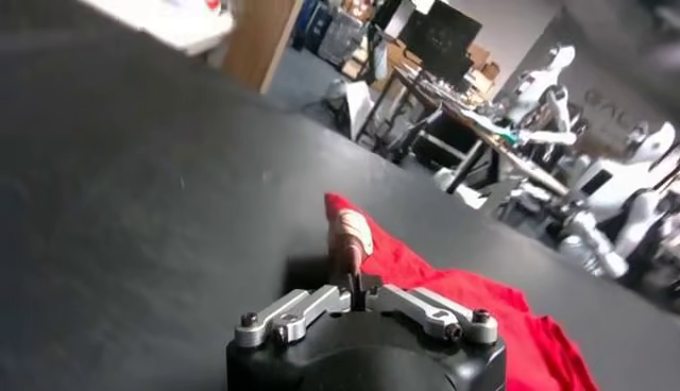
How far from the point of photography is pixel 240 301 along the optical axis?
0.687ft

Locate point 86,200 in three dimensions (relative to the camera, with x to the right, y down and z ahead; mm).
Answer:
(-153, 2, 209)

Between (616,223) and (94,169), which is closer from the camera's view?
(94,169)

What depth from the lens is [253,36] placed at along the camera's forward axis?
969mm

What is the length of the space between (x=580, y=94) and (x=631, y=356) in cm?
720.4

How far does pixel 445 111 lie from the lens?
2147 millimetres

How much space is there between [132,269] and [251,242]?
0.08m

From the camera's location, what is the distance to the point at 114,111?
0.30m

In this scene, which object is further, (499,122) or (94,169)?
(499,122)

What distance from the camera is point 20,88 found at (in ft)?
0.85

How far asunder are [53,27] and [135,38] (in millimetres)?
94

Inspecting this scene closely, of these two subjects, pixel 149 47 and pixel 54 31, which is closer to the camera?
pixel 54 31

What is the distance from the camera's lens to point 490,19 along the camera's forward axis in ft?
20.52

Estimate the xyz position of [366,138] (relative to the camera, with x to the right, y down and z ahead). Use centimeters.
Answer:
(24.5, -55.3, 335.2)

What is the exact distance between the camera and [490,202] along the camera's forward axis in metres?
1.77

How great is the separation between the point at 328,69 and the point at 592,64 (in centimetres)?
457.8

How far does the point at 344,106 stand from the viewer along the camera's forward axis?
3332 mm

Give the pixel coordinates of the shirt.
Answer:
[493,295]
